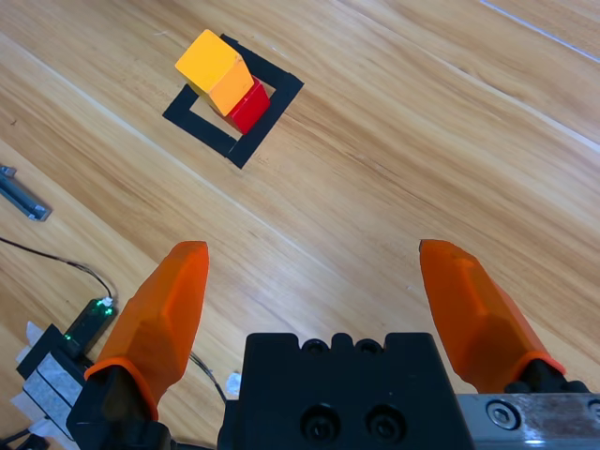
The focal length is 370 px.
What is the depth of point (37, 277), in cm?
36.1
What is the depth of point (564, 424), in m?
0.071
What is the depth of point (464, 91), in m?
0.330
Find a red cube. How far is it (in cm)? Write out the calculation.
Location: (253, 105)
Opposite edges: (236, 128), (264, 87)
Apparent size = sqrt((264 - 236)^2 + (128 - 87)^2) = 50 px
Physical size: about 4.3 cm
Depth = focal length * physical size / apparent size = 370 * 4.3 / 50 = 31.8 cm
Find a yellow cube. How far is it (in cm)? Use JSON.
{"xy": [216, 70], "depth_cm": 27.4}
